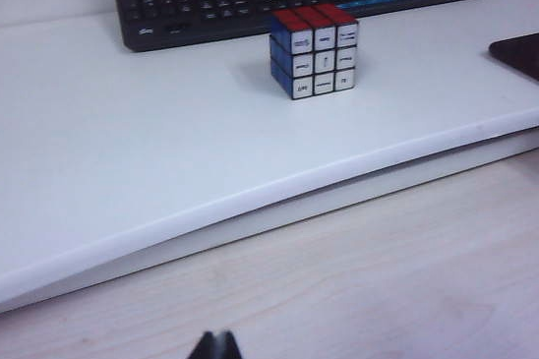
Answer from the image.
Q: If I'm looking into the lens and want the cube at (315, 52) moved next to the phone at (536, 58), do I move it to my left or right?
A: left
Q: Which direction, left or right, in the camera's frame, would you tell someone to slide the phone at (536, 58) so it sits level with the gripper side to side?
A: left
